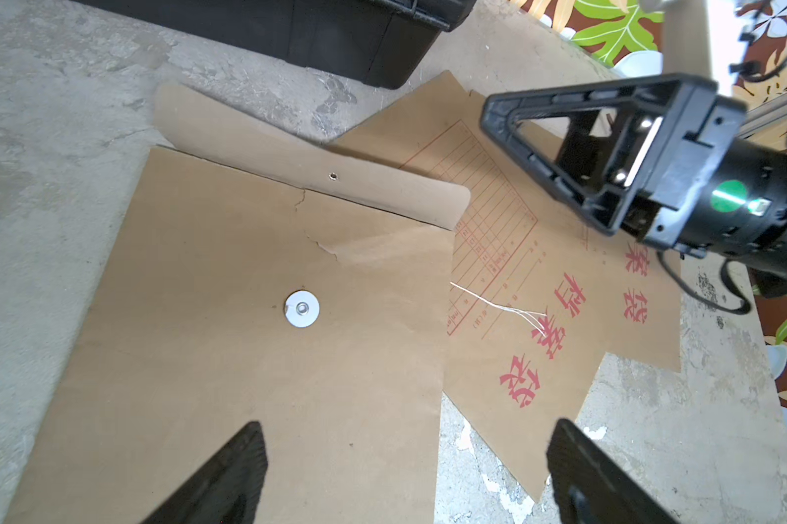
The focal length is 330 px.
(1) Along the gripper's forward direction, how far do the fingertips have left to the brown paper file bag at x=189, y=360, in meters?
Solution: That'd be 0.096 m.
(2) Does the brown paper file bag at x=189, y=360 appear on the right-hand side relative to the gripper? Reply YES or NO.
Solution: NO
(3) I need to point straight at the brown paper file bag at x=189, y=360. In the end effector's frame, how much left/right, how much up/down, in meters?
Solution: Go 0.141 m to the left and 0.064 m down.
